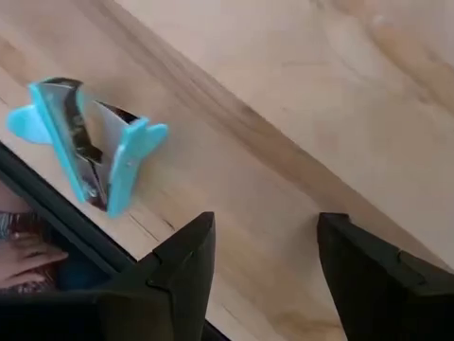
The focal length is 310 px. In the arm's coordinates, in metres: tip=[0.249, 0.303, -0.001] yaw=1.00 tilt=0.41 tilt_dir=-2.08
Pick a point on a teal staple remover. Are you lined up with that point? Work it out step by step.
Teal staple remover: pixel (89, 142)
Spot straight below the gripper: (279, 209)
Error right in the picture ≈ -0.073 m
Error up in the picture ≈ 0.023 m
Picture right, in the arm's axes = (cos(yaw), sin(yaw)) = (cos(1.00), sin(1.00)) = (0.540, 0.841)
Picture up, in the arm's axes = (-sin(yaw), cos(yaw)) = (-0.841, 0.540)
Move = error right × picture right + error up × picture up = -0.073 × (0.540, 0.841) + 0.023 × (-0.841, 0.540) = (-0.059, -0.049) m
Goal = tip + move = (0.249, 0.303) + (-0.059, -0.049) = (0.190, 0.254) m
Length of the move = √((-0.059)² + (-0.049)²) = 0.077 m
Lined up (within 0.02 m)? 0.077 ≥ 0.02, so no
